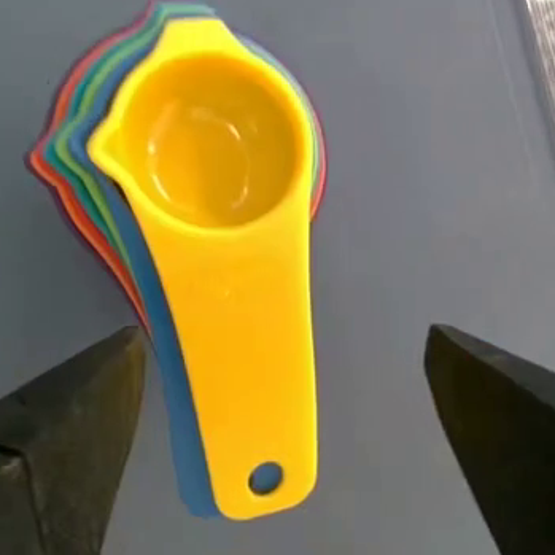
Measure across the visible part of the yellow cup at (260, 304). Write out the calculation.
Real size ≈ 11.7 cm
Edges: (162, 32), (315, 453)
Size in pixels = √((315 − 162)² + (453 − 32)²) = 448 px
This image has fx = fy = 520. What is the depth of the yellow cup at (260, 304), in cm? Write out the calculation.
Distance from the camera = focal length × real size ÷ size in pixels = 520 × 11.7 ÷ 448 = 13.6 cm
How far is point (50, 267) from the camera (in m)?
0.193
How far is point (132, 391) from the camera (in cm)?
9.4
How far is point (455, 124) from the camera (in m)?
0.240
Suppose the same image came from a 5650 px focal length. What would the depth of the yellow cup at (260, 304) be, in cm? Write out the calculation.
Distance from the camera = focal length × real size ÷ size in pixels = 5650 × 11.7 ÷ 448 = 147.6 cm
